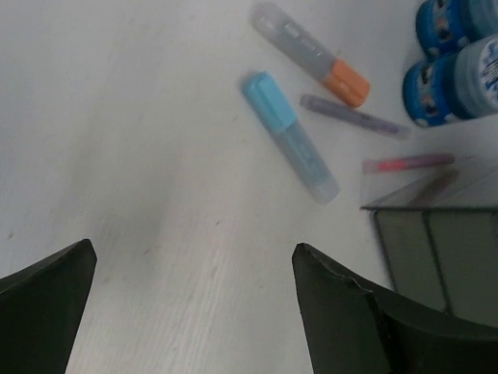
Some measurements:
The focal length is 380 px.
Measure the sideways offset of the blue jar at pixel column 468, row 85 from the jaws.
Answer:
right by 217mm
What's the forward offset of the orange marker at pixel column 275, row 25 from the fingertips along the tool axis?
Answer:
roughly 217mm
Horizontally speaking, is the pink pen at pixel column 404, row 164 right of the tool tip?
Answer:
yes
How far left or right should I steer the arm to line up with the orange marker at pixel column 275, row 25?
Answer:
right by 58mm
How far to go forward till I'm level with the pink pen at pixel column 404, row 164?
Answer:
roughly 180mm
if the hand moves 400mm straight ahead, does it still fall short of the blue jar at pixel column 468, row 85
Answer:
no
